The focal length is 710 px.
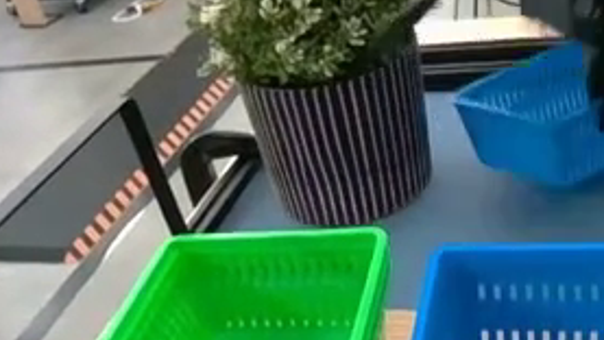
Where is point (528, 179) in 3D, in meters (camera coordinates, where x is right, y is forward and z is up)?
(0.171, 0.520, -0.007)

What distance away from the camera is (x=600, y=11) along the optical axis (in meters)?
0.363

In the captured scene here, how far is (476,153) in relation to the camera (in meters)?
0.518

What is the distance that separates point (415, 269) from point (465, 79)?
0.267 metres

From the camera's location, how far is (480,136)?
1.642 ft

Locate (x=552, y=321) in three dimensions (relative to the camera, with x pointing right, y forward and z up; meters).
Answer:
(0.114, 0.305, -0.068)

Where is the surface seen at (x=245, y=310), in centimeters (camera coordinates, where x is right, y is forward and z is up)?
(-2.8, 35.4, -7.1)

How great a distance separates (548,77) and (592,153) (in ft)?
0.286

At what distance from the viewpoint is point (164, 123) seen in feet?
8.534

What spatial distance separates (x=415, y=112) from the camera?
1.679 ft

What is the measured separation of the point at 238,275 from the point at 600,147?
0.868 ft

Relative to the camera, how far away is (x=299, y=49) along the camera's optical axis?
1.473 feet

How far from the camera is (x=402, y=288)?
44.9 centimetres

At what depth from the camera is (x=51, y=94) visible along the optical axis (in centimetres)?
319.2

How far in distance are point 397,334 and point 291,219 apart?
20.5 centimetres

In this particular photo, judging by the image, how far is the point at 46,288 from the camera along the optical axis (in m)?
2.010

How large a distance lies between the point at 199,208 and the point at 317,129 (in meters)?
0.133
